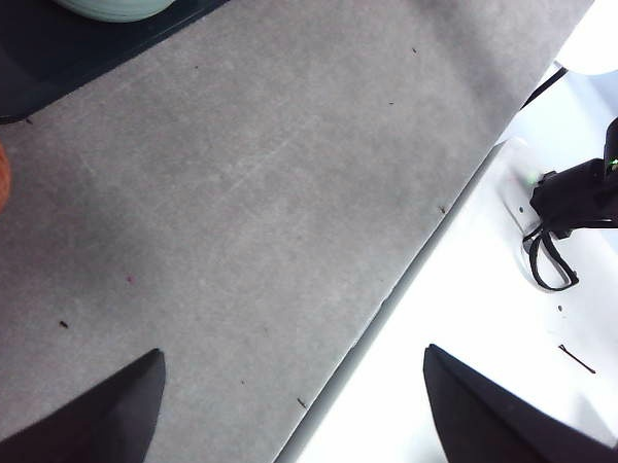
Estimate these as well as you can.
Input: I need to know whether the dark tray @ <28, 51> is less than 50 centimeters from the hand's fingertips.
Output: yep
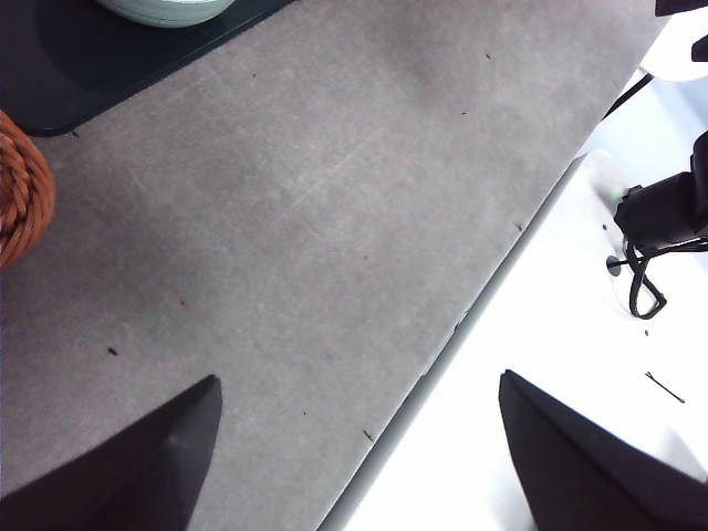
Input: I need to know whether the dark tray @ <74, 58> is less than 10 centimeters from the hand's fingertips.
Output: nope
